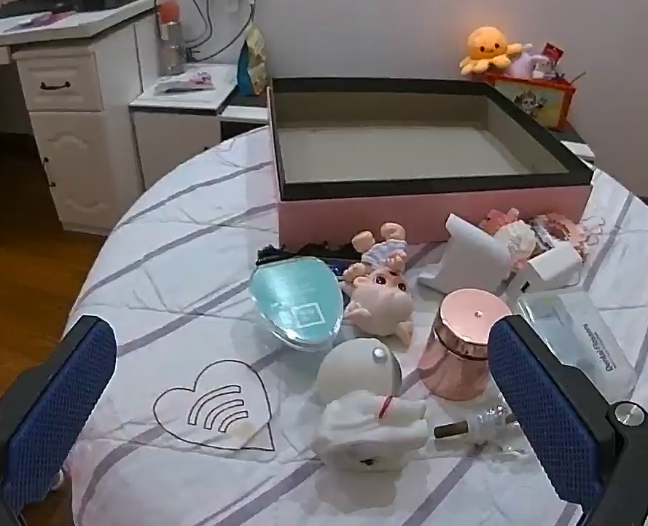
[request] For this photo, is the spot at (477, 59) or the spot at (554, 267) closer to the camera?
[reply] spot at (554, 267)
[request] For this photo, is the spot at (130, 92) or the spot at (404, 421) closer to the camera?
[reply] spot at (404, 421)
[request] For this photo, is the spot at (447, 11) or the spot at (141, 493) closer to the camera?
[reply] spot at (141, 493)
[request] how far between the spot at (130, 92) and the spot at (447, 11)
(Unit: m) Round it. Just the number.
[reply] 1.1
